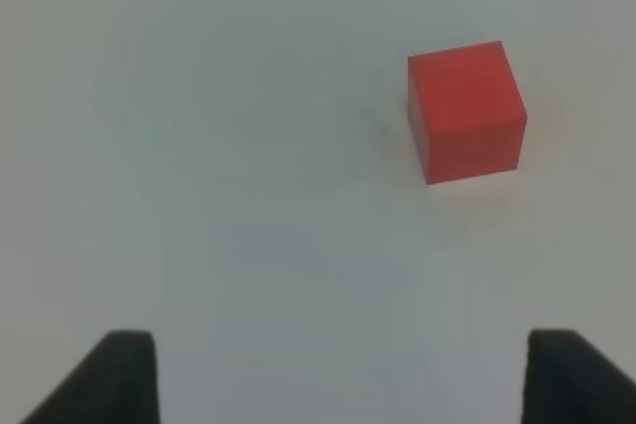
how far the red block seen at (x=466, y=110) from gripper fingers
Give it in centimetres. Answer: It measures 24.8 centimeters.
